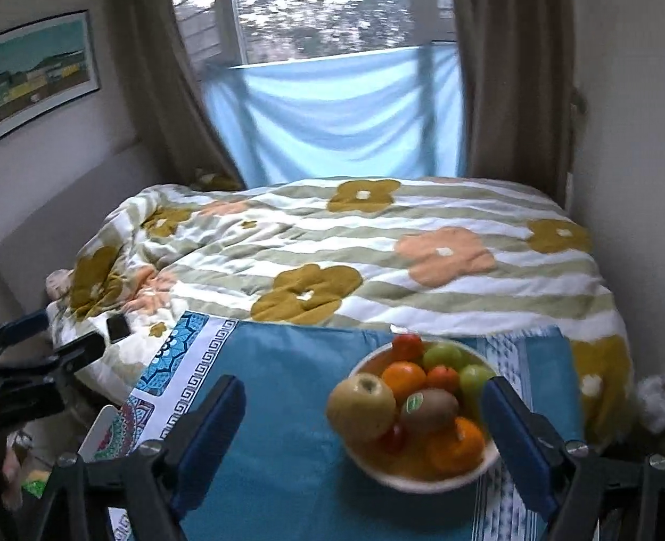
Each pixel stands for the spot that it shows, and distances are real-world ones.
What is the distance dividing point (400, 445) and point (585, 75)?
142.5 centimetres

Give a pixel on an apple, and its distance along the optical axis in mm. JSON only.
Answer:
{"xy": [360, 405], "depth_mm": 294}

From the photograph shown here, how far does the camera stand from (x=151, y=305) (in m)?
0.968

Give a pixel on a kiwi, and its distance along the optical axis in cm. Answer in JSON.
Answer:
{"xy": [428, 410], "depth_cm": 28.8}

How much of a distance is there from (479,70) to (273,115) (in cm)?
102.3

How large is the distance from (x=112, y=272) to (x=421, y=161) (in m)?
1.459

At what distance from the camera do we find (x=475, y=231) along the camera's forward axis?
956 mm

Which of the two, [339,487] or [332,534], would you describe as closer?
[332,534]

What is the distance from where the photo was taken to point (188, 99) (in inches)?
56.32

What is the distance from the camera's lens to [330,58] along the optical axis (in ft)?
4.362

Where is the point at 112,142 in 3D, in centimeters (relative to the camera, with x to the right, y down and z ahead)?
(-118.6, -69.8, 135.3)

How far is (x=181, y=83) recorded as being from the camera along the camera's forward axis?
1364mm

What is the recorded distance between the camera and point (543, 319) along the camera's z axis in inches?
24.96

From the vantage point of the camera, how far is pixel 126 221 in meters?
1.045

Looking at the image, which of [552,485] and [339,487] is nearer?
[552,485]

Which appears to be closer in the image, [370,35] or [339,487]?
[339,487]

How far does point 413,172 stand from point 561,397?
143.4cm

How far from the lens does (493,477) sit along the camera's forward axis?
27.0 centimetres

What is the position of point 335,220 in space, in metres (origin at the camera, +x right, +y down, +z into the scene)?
(0.008, -0.178, 1.154)

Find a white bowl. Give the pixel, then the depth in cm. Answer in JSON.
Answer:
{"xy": [428, 478], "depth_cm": 28.1}
